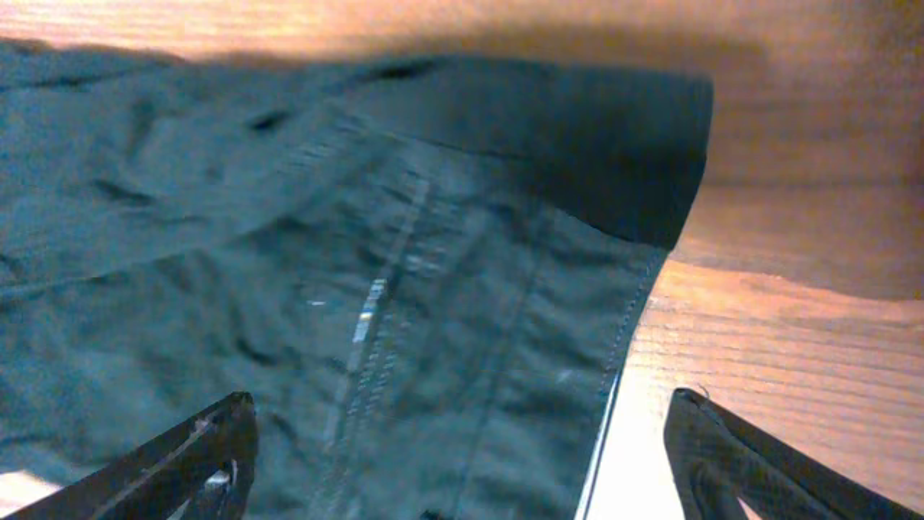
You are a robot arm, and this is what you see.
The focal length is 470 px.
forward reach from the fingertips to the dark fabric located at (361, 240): 0.11 m
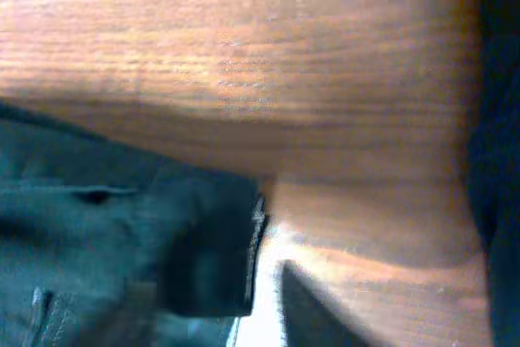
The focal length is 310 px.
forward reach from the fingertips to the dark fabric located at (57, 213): 0.07 m
